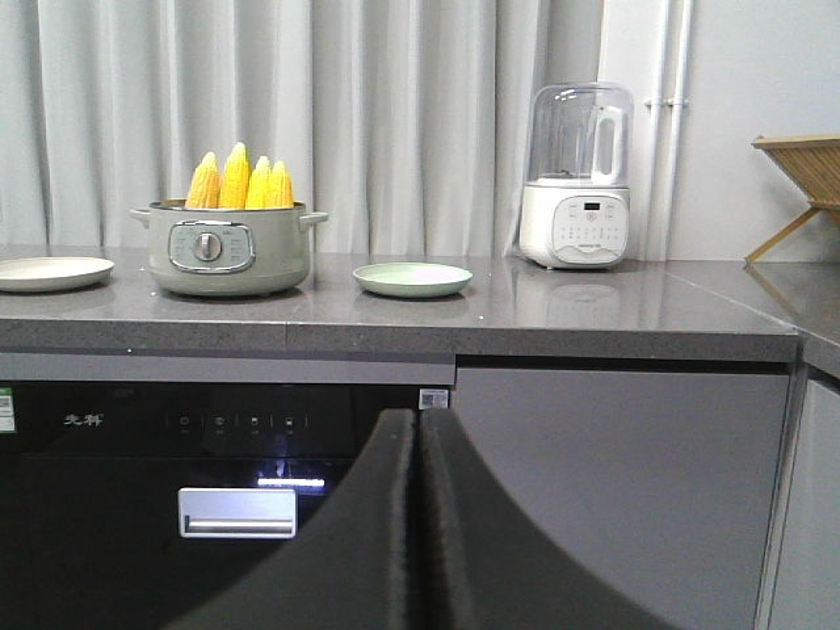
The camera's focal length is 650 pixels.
<question>Not the length, the width: how wide is the white blender? Answer in a sentence.</question>
<answer>The span of the white blender from edge to edge is 0.21 meters.</answer>
<question>please estimate depth for the white blender
Answer in a sentence.</question>
<answer>Along the camera's viewing axis, the white blender is 1.33 meters out.</answer>
<question>Do you think the pale green electric pot or the wooden rack is closer to the camera? Answer in a sentence.</question>
<answer>The pale green electric pot and the wooden rack differ in depth, and the closer of them is the pale green electric pot.</answer>
<question>What's the biggest dimension of the white blender? Answer in a sentence.</question>
<answer>The longest measurement of the white blender is around 0.36 meters.</answer>
<question>How far apart, point to point, are the pale green electric pot and the wooden rack? Answer in a sentence.</question>
<answer>Taking depth into account, the pale green electric pot and the wooden rack are 1.14 meters apart.</answer>
